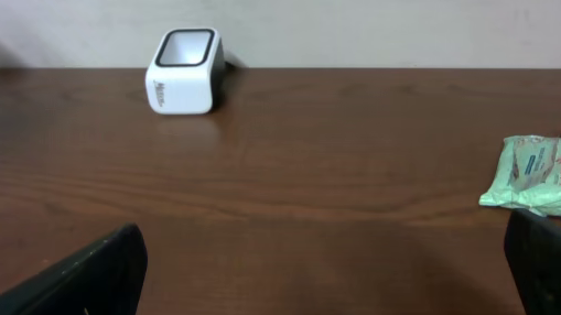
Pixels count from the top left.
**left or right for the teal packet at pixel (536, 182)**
Aligning the TCP with the teal packet at pixel (536, 182) requires a shift to the right.

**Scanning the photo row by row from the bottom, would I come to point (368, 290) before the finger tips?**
Yes.

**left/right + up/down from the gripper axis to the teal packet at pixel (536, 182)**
In the end effector's frame, pointing the fingers straight at the teal packet at pixel (536, 182) calls for a shift of 0.195 m right and 0.112 m down.

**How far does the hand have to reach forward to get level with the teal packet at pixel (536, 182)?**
Along where the gripper points, the separation between its tips and the teal packet at pixel (536, 182) is 0.194 m.

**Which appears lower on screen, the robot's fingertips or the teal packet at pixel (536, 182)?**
In the photo, the robot's fingertips appear lower than the teal packet at pixel (536, 182).

